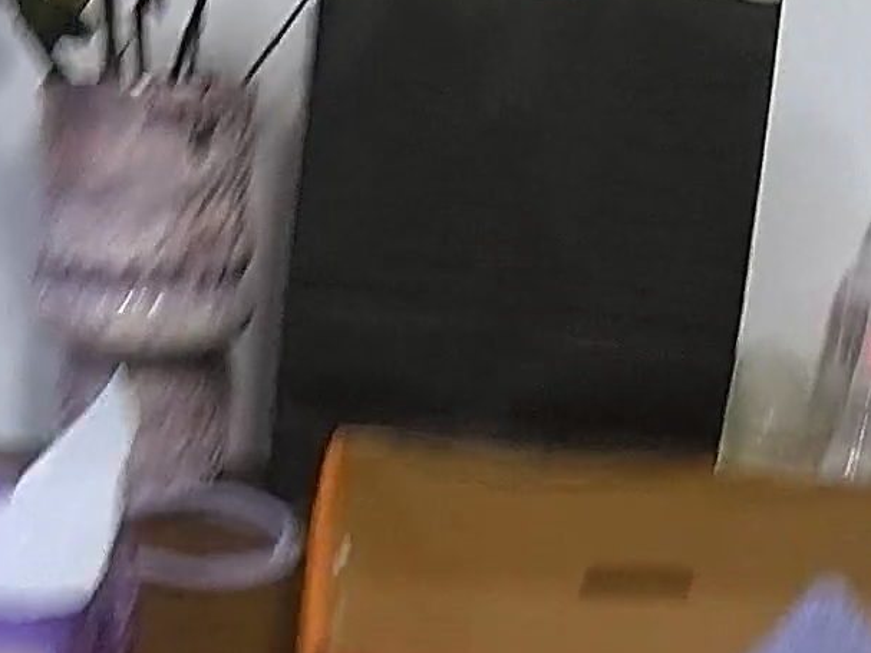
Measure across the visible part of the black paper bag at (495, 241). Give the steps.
Real size ≈ 24.9 cm
Opposite edges: (296, 217), (745, 272)
Size in pixels = √((745 − 296)² + (272 − 217)²) = 452 px
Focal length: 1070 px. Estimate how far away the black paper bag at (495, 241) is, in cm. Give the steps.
Distance from the camera = focal length × real size ÷ size in pixels = 1070 × 24.9 ÷ 452 = 58.9 cm
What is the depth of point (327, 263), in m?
0.570
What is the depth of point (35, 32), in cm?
49.9
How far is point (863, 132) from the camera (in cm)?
68.9
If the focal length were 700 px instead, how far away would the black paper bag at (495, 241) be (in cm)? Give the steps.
Distance from the camera = focal length × real size ÷ size in pixels = 700 × 24.9 ÷ 452 = 38.6 cm
